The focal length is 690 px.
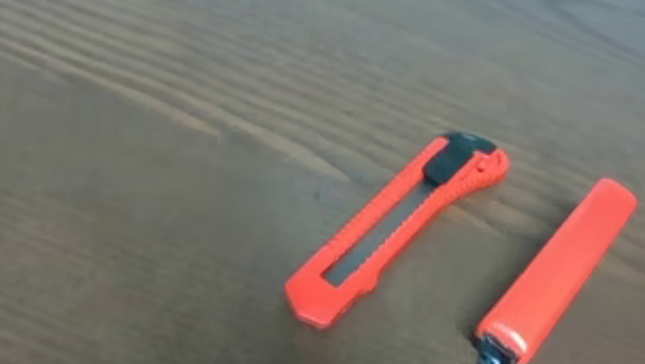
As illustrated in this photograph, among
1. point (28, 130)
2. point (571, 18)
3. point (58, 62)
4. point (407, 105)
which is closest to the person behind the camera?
point (28, 130)

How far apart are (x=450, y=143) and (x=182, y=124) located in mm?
126

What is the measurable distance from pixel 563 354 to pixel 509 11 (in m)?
0.27

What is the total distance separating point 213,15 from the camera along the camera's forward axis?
0.39 metres

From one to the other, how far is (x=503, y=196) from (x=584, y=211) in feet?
0.20

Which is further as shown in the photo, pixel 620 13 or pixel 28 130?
pixel 620 13

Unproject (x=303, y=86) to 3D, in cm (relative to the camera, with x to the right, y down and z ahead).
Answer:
(-0.9, -4.9, 36.2)

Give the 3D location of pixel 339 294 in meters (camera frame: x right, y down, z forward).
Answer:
(0.007, 0.043, 0.263)

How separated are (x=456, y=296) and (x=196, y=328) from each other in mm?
107

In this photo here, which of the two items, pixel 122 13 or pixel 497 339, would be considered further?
pixel 122 13

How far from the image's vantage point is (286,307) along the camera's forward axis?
26.6 centimetres

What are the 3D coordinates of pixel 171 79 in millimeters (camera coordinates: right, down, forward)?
(-71, -49, 345)

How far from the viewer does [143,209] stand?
0.938 feet

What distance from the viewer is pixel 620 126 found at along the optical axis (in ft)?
1.31

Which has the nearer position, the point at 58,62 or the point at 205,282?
the point at 205,282

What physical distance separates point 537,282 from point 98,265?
6.48 inches

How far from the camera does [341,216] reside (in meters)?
0.30

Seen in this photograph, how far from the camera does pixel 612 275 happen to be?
1.025 ft

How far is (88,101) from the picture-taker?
324mm

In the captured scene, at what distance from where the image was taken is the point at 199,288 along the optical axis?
0.27 m

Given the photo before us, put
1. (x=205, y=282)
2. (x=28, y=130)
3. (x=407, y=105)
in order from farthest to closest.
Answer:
(x=407, y=105) > (x=28, y=130) > (x=205, y=282)

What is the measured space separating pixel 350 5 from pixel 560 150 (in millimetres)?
155

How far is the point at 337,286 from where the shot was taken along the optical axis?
10.42 inches
